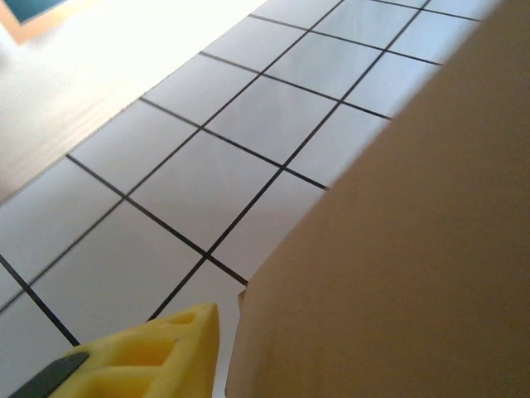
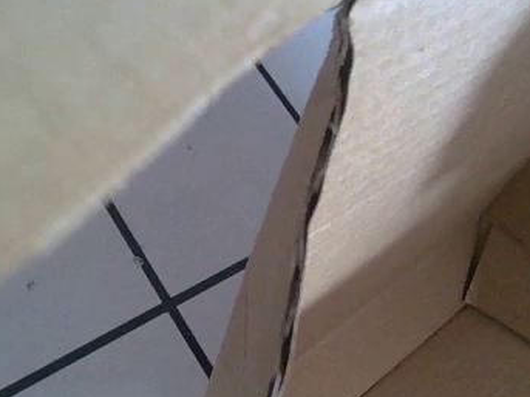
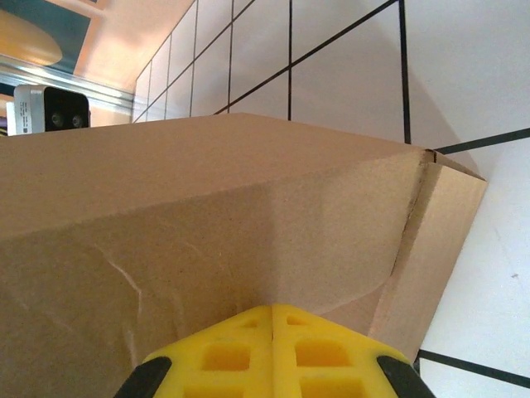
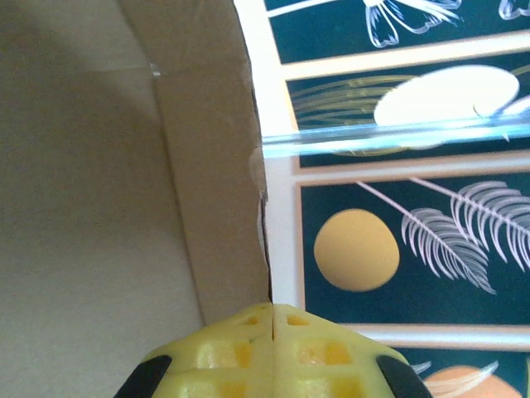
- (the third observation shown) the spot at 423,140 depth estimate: 0.172 m.
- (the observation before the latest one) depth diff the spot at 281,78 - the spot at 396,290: 0.150 m.
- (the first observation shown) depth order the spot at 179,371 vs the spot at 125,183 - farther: The spot at 125,183.
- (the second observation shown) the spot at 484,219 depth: 0.243 m.
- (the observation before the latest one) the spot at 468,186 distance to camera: 0.134 m.
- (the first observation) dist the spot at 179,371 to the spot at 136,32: 0.360 m.
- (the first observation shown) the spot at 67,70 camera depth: 0.296 m.
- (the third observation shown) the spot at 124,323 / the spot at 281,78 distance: 0.249 m.
